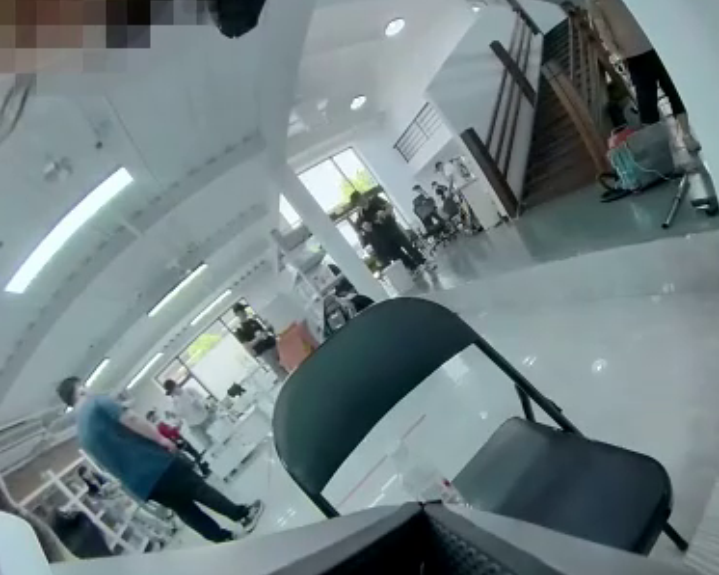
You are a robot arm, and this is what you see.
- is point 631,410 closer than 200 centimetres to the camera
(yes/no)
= yes
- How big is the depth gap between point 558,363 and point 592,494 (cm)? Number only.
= 90.0
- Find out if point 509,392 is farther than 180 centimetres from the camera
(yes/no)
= no
